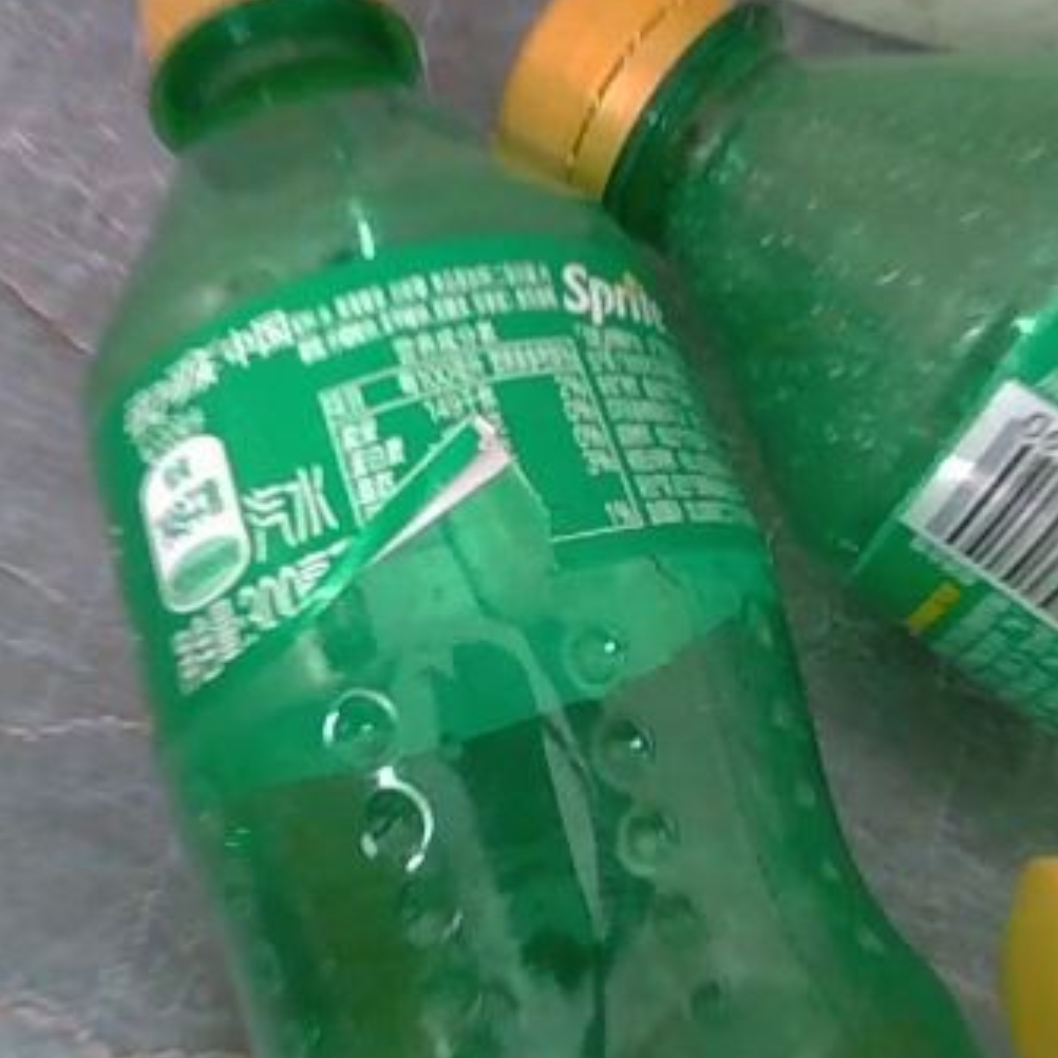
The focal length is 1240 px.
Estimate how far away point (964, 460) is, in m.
0.104
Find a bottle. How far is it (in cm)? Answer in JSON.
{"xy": [568, 961], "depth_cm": 8.6}
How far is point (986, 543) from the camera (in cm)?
10.5
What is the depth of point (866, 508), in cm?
11.3
